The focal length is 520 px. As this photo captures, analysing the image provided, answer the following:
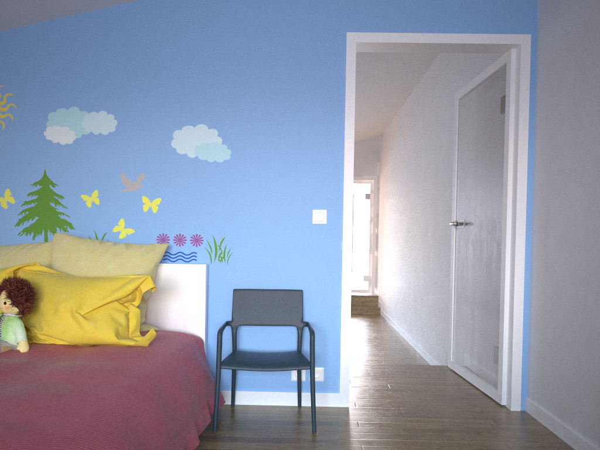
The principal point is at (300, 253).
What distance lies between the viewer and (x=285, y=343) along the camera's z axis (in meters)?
2.98

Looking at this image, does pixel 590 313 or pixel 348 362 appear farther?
pixel 348 362

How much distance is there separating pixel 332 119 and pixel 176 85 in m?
0.91

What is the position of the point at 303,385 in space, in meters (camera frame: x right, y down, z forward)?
(0.02, 0.76, 2.99)

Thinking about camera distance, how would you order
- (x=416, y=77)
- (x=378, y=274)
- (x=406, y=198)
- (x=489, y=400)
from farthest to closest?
(x=378, y=274), (x=406, y=198), (x=416, y=77), (x=489, y=400)

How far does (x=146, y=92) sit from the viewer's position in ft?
9.71

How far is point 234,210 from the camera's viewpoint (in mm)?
2968

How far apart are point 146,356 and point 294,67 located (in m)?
1.77

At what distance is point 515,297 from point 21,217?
2.86 m

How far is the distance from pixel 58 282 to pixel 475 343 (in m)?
2.56

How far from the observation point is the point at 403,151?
7.02 meters

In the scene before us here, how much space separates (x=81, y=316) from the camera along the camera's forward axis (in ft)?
7.35

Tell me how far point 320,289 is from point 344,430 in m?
0.79

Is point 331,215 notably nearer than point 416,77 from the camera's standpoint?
Yes

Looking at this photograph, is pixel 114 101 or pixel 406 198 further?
pixel 406 198

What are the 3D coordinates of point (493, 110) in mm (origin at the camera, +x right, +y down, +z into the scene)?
(1207, -894, 3243)

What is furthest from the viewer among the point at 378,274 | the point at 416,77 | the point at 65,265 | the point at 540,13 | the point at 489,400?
the point at 378,274

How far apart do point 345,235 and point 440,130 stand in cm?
261

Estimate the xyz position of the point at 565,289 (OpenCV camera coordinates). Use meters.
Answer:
(1.30, 0.18, 2.54)

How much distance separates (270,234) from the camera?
2.97 m

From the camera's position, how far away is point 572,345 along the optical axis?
8.11 ft

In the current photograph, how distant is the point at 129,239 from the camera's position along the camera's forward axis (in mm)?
2982

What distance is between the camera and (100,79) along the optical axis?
2.96 metres
